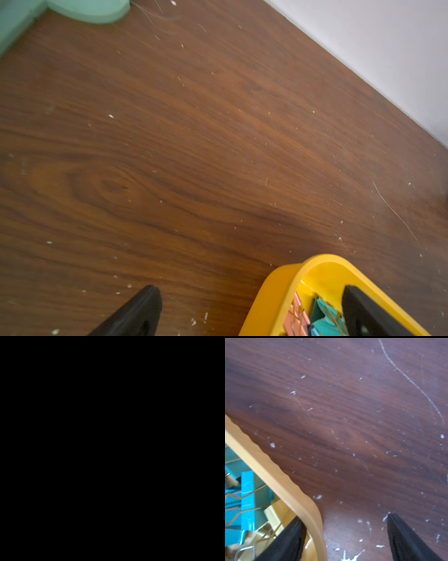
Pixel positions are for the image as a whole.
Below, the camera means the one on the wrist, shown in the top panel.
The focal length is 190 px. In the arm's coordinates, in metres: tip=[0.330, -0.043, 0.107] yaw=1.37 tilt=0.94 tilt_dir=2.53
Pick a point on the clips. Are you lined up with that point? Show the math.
Clips: at (326, 318)
Where the gripper would land if it went straight down: (199, 275)
Error right in the picture ≈ 0.137 m
Error up in the picture ≈ -0.042 m
Picture right, in the arm's axes = (cos(yaw), sin(yaw)) = (cos(1.37), sin(1.37)) = (0.199, 0.980)
Picture up, in the arm's axes = (-sin(yaw), cos(yaw)) = (-0.980, 0.199)
Move = error right · picture right + error up · picture up = 0.137 · (0.199, 0.980) + (-0.042) · (-0.980, 0.199) = (0.068, 0.126) m
Goal = tip + move = (0.330, -0.043) + (0.068, 0.126) = (0.398, 0.083) m
Length of the move = √(0.068² + 0.126²) = 0.143 m
Lined up (within 0.02 m)? 0.143 ≥ 0.02, so no
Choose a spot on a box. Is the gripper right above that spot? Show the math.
Box: at (323, 263)
Where the gripper would land if it went straight down: (199, 275)
Error right in the picture ≈ 0.096 m
Error up in the picture ≈ 0.010 m
Picture right, in the arm's axes = (cos(yaw), sin(yaw)) = (cos(1.37), sin(1.37)) = (0.199, 0.980)
Picture up, in the arm's axes = (-sin(yaw), cos(yaw)) = (-0.980, 0.199)
Move = error right · picture right + error up · picture up = 0.096 · (0.199, 0.980) + 0.010 · (-0.980, 0.199) = (0.009, 0.096) m
Goal = tip + move = (0.330, -0.043) + (0.009, 0.096) = (0.339, 0.053) m
Length of the move = √(0.009² + 0.096²) = 0.096 m
Lined up (within 0.02 m)? 0.096 ≥ 0.02, so no
